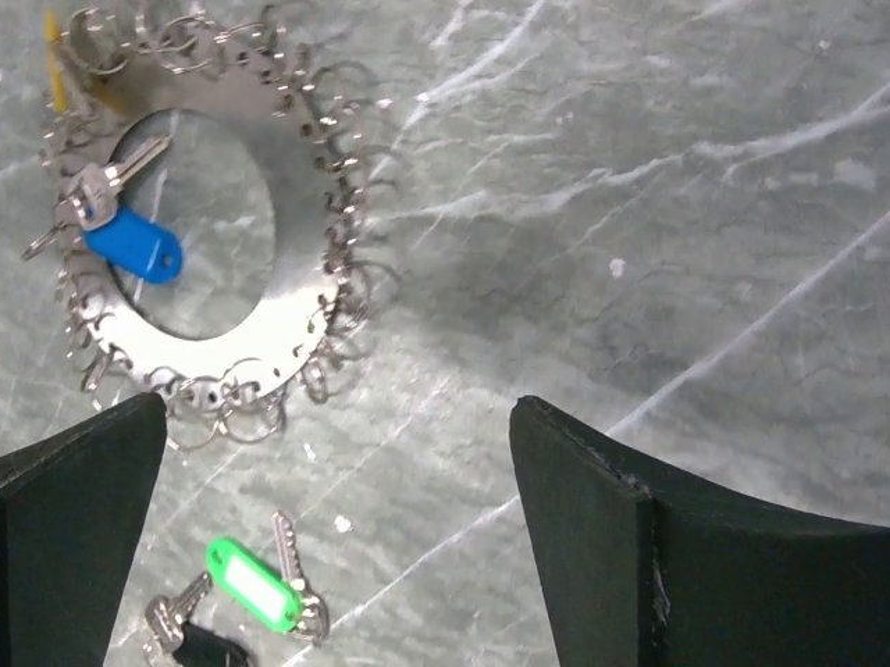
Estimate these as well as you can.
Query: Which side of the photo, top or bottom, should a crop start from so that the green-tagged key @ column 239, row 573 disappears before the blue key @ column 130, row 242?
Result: bottom
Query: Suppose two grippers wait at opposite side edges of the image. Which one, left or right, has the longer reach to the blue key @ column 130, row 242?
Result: right
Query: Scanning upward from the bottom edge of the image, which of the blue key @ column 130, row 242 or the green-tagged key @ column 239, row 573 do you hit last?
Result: the blue key
